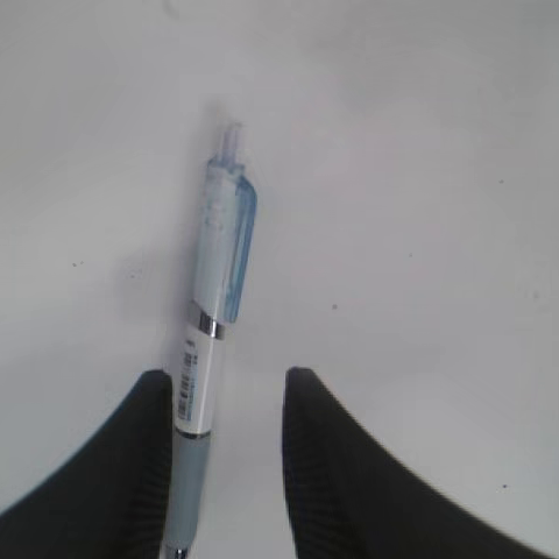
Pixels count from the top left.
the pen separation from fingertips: 0.06 m
